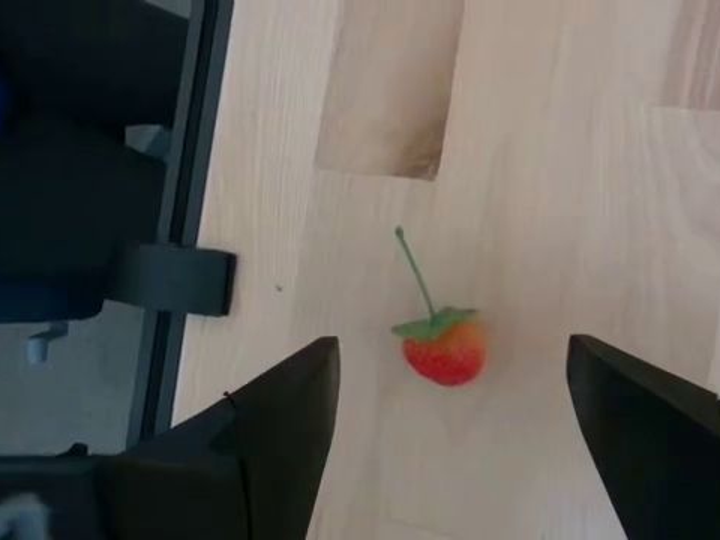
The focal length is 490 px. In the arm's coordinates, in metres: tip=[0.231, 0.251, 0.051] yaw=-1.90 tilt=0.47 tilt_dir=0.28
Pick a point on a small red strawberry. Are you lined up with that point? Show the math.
Small red strawberry: pixel (444, 338)
Spot straight below the gripper: (478, 334)
Error right in the picture ≈ -0.009 m
Error up in the picture ≈ -0.001 m
Picture right, in the arm's axes = (cos(yaw), sin(yaw)) = (cos(-1.90), sin(-1.90)) = (-0.323, -0.946)
Picture up, in the arm's axes = (-sin(yaw), cos(yaw)) = (0.946, -0.323)
Move = error right × picture right + error up × picture up = -0.009 × (-0.323, -0.946) + (-0.001) × (0.946, -0.323) = (0.002, 0.009) m
Target = tip + move = (0.231, 0.251) + (0.002, 0.009) = (0.233, 0.260) m
Length of the move = √(0.002² + 0.009²) = 0.009 m
Lined up (within 0.02 m)? 0.009 < 0.02, so yes
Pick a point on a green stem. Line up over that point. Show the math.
Green stem: pixel (398, 231)
Spot straight below the gripper: (478, 334)
Error right in the picture ≈ -0.030 m
Error up in the picture ≈ 0.034 m
Picture right, in the arm's axes = (cos(yaw), sin(yaw)) = (cos(-1.90), sin(-1.90)) = (-0.323, -0.946)
Picture up, in the arm's axes = (-sin(yaw), cos(yaw)) = (0.946, -0.323)
Move = error right × picture right + error up × picture up = -0.030 × (-0.323, -0.946) + 0.034 × (0.946, -0.323) = (0.042, 0.017) m
Target = tip + move = (0.231, 0.251) + (0.042, 0.017) = (0.273, 0.268) m
Length of the move = √(0.042² + 0.017²) = 0.045 m
Already lined up (within 0.02 m)? 0.045 ≥ 0.02, so no
